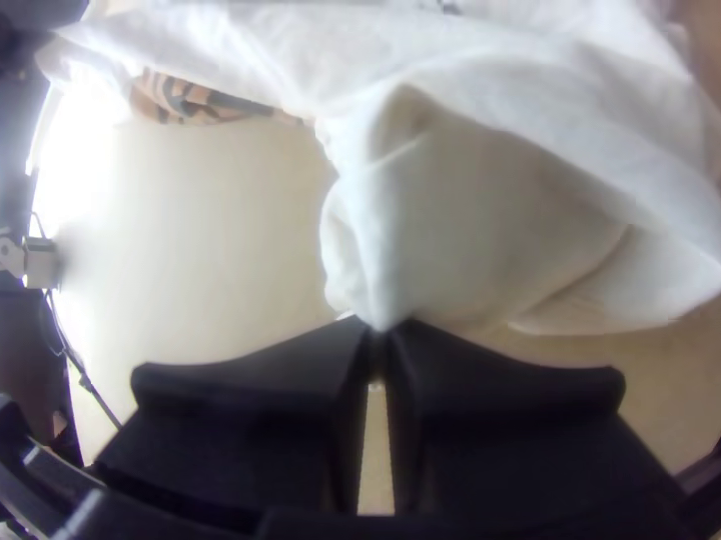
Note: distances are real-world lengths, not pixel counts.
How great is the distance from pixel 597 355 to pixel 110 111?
50.7 centimetres

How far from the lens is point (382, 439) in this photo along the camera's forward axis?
0.570 ft

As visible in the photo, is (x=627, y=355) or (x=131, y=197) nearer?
(x=627, y=355)

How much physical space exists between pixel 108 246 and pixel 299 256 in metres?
0.248

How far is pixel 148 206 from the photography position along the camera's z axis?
254mm

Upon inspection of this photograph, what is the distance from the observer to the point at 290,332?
19.5 cm

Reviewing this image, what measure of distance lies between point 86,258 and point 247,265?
10.99 inches

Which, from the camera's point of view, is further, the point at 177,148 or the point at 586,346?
the point at 177,148

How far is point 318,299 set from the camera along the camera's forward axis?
0.187m

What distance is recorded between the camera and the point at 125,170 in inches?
10.84

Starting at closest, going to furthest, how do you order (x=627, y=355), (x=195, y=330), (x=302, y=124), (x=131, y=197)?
(x=627, y=355), (x=302, y=124), (x=195, y=330), (x=131, y=197)

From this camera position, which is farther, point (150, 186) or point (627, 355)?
point (150, 186)

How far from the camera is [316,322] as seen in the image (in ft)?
0.616

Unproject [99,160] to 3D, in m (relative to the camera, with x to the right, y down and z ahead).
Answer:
(-0.314, -0.117, 0.307)

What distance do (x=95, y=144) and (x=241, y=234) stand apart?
1.019ft

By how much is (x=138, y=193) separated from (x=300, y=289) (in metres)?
0.199

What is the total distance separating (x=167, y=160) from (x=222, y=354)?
0.163m

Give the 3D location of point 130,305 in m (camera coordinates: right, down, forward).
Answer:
(-0.213, 0.039, 0.267)

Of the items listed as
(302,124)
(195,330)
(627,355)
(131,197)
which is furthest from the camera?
(131,197)

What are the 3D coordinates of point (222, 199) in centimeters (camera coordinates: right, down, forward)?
(-9.4, -4.6, 21.6)

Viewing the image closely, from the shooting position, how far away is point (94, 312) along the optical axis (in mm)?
306

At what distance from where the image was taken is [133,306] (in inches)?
10.42

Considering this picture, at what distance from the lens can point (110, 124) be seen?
0.985 ft
